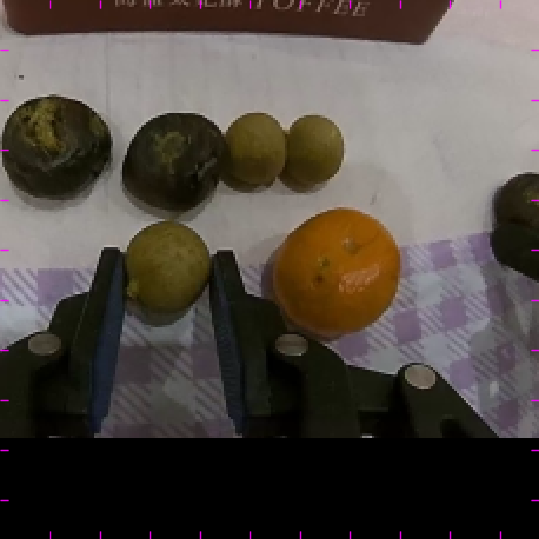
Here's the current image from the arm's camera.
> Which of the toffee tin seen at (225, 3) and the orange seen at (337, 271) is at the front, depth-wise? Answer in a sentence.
Comparing how far the toffee tin seen at (225, 3) and the orange seen at (337, 271) are from the camera, the nearer is the orange.
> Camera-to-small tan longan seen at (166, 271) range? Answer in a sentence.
The distance from the camera to the small tan longan seen at (166, 271) is 4.3 in.
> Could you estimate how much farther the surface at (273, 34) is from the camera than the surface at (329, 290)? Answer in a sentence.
The front-to-back separation from the surface at (329, 290) back to the surface at (273, 34) is 2.8 in.
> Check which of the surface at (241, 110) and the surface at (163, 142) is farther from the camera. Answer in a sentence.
Comparing the surface at (163, 142) and the surface at (241, 110), the more distant object is the surface at (241, 110).
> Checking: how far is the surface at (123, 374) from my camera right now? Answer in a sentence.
From the lens, the surface at (123, 374) is about 5.0 in away.
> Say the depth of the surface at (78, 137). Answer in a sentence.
The distance between the lens and the surface at (78, 137) is 5.0 in.
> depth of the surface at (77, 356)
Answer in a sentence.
The camera sees the surface at (77, 356) at a depth of 3.0 in.
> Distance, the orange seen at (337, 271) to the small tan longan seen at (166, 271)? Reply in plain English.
Straight-line distance, the orange seen at (337, 271) to the small tan longan seen at (166, 271): 1.9 in.
